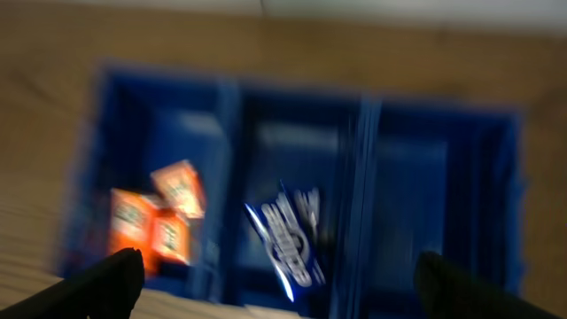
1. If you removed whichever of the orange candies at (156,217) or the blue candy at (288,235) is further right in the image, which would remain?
the orange candies
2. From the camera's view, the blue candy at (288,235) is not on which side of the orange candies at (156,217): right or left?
left
